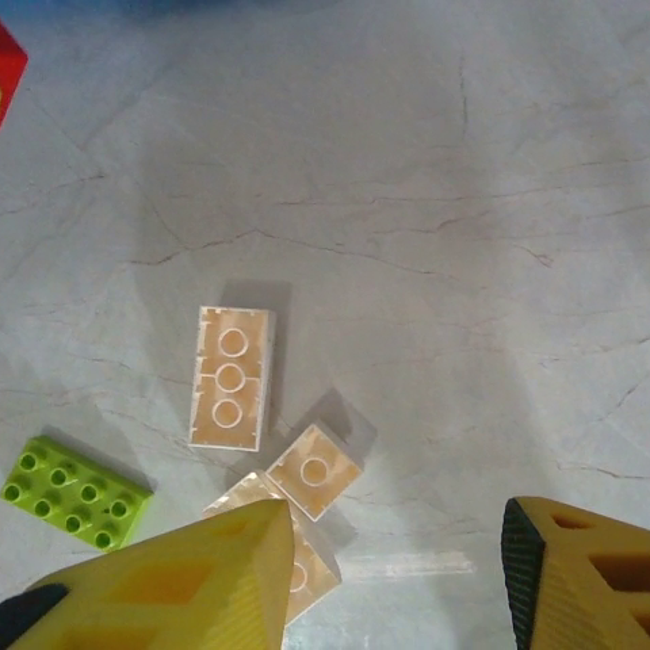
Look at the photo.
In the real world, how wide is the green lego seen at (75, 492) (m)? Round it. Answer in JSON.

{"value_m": 0.03}

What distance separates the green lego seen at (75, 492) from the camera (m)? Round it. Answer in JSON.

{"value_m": 0.25}

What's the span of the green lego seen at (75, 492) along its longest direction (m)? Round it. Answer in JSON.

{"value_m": 0.06}

